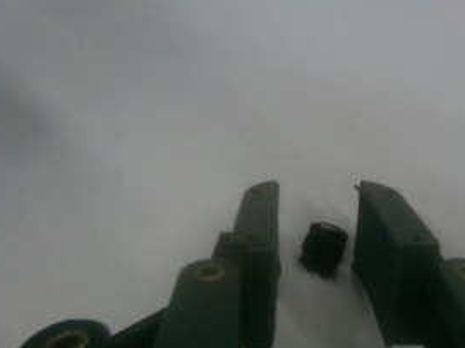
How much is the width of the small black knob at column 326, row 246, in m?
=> Somewhere near 0.012m.
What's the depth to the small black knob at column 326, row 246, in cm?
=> I'd estimate 10.6cm.
